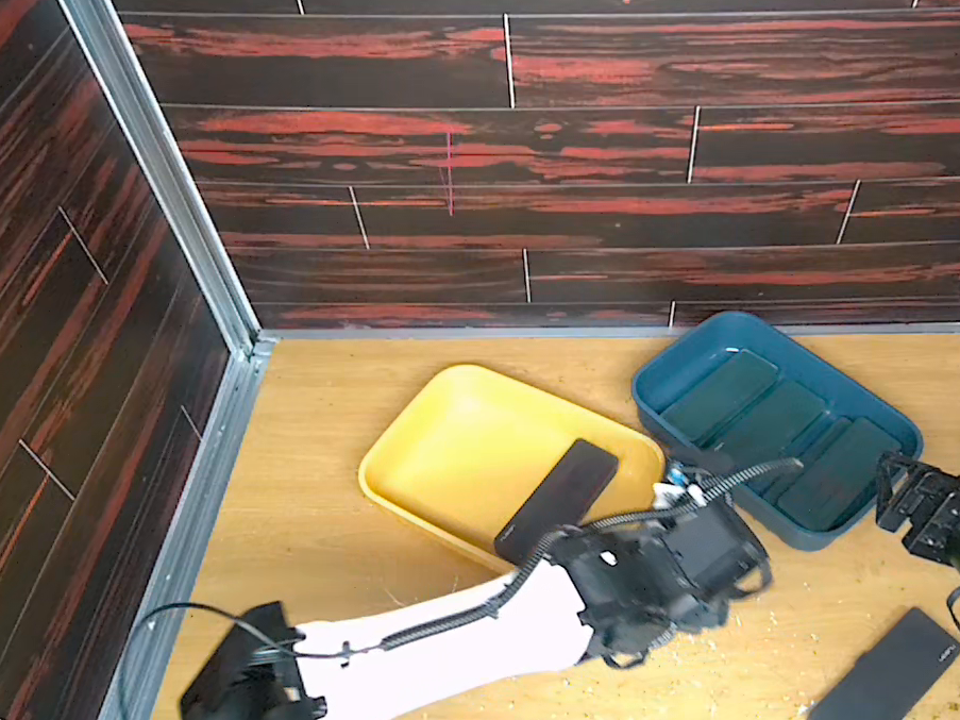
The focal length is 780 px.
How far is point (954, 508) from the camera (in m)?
0.605
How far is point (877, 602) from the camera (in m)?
0.951
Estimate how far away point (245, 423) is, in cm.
112.2
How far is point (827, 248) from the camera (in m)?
1.118
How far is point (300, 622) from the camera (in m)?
0.462
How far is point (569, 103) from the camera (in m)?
0.947
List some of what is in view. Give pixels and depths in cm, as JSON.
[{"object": "green pencil case", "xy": [857, 446], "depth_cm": 102.1}]
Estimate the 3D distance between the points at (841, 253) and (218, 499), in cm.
93.6
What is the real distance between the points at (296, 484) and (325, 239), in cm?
34.3
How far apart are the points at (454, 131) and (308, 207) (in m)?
0.241
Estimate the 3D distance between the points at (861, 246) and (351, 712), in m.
0.967
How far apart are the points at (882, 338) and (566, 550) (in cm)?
85.6
